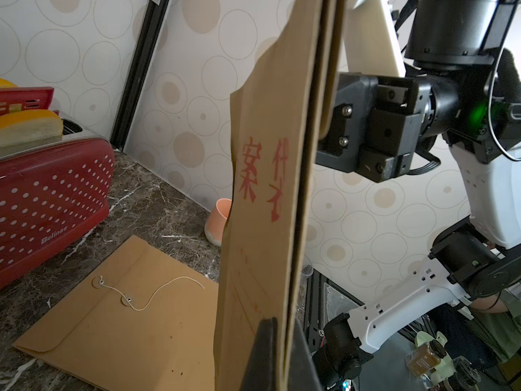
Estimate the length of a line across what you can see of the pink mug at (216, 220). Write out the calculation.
Actual size ≈ 11.1 cm
Edge pixels: (211, 242), (222, 198)
Size in pixels = √((222 − 211)² + (242 − 198)²) = 45 px
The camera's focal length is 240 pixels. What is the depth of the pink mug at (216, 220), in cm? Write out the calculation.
Distance = focal length × actual size ÷ size in pixels = 240 × 11.1 ÷ 45 = 59.2 cm
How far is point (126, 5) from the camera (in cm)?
56.1
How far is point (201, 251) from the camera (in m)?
0.601
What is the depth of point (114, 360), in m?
0.352
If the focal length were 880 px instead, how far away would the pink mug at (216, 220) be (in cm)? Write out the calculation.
Distance = focal length × actual size ÷ size in pixels = 880 × 11.1 ÷ 45 = 217.1 cm
